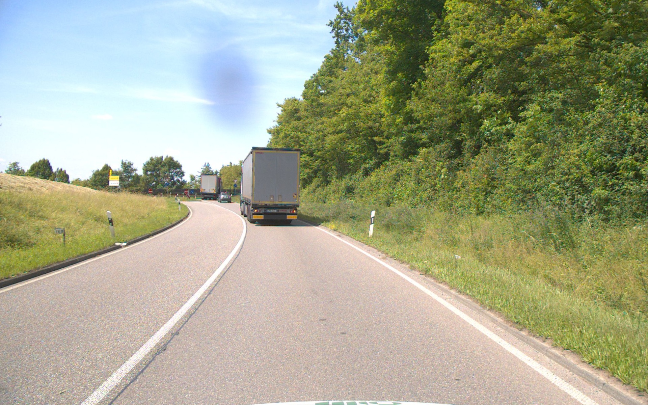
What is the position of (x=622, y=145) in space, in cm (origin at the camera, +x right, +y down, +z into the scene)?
(571, -99, 1061)

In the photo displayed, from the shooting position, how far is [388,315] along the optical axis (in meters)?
7.26

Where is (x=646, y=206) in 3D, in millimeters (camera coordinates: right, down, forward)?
(5697, 124, 9790)

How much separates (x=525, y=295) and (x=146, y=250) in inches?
462

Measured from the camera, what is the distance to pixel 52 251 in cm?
1320

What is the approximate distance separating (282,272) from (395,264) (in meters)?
2.90

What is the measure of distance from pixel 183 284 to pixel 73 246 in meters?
6.87

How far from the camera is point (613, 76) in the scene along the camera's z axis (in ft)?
37.7

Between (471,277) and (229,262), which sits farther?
(229,262)

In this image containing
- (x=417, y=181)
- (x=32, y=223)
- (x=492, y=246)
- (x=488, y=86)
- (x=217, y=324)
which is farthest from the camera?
(x=417, y=181)

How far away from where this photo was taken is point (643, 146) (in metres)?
10.2

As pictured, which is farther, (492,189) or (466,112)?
(466,112)

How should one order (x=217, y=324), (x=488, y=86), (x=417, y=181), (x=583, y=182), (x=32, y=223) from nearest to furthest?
(x=217, y=324), (x=583, y=182), (x=32, y=223), (x=488, y=86), (x=417, y=181)

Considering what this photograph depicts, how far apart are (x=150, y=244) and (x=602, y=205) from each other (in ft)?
44.1

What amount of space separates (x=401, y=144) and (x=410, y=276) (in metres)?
20.1

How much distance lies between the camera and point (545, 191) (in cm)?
1312

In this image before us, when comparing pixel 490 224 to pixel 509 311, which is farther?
pixel 490 224

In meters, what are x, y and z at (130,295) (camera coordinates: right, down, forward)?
(-3.14, 1.45, 8.59)

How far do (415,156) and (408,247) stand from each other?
1520cm

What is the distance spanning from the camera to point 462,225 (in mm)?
17369

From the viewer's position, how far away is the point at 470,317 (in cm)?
710

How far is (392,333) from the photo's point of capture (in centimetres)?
614

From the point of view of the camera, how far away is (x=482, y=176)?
16960 millimetres
